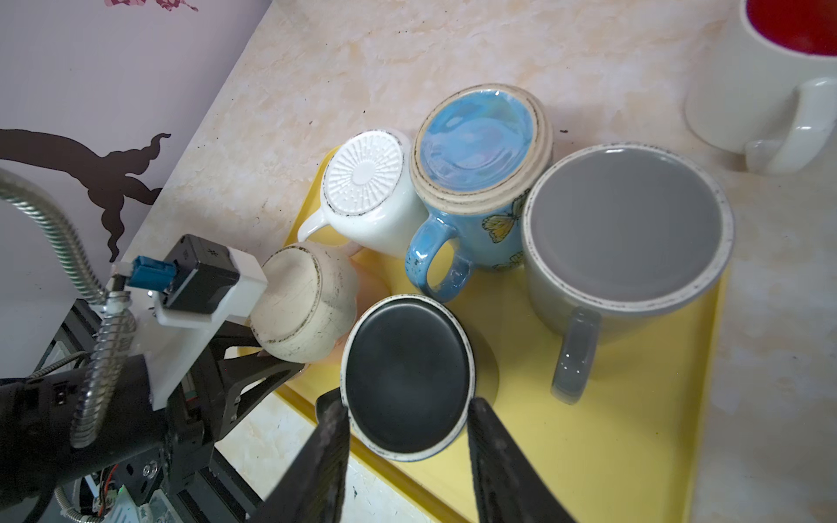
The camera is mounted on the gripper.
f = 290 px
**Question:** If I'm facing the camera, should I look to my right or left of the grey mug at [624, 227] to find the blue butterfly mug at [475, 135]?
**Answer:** right

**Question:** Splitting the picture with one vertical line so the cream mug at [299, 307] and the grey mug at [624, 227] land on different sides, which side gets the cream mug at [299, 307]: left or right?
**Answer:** left

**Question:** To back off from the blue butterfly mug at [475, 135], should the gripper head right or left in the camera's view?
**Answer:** left

